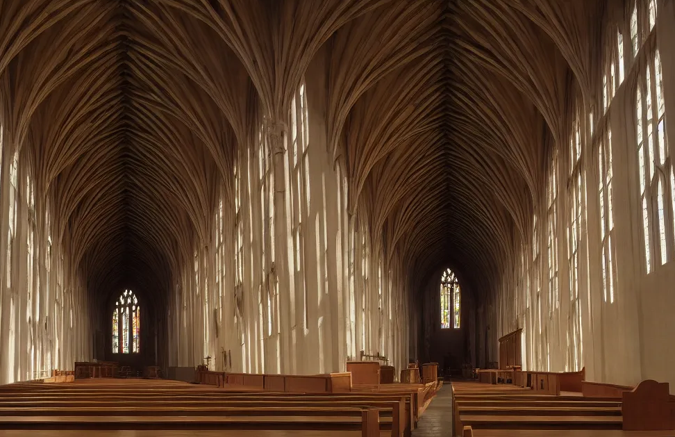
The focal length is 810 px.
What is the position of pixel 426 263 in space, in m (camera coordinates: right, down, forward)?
(6.26, 3.19, 57.65)

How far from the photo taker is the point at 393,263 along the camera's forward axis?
47397 millimetres

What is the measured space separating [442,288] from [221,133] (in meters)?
36.0

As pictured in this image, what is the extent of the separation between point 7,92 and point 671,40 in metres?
18.2

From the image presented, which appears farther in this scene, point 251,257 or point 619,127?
point 251,257

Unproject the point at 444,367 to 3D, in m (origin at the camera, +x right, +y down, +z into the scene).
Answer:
(8.00, 11.21, 61.12)

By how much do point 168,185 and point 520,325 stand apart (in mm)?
18044

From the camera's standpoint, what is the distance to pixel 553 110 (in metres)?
23.1

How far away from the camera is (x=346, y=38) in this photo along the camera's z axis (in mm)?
23193

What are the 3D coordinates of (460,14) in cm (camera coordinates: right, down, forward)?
(360, -598, 2401)

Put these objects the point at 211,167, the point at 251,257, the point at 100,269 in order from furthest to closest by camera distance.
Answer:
the point at 100,269 → the point at 211,167 → the point at 251,257

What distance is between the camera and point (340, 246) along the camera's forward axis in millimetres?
26337

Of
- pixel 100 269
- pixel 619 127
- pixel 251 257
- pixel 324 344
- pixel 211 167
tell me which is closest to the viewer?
pixel 619 127

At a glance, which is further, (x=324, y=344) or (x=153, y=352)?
(x=153, y=352)

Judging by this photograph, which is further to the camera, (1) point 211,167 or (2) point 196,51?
(1) point 211,167

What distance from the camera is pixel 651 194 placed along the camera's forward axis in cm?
1488

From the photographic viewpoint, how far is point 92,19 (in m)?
23.4

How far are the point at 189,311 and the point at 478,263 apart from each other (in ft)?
66.6

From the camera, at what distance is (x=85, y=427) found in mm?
6378

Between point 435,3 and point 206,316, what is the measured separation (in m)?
21.5

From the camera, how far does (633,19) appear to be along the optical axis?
16.3 metres

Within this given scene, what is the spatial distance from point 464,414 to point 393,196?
3010cm

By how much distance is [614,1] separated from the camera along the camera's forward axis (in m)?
17.4
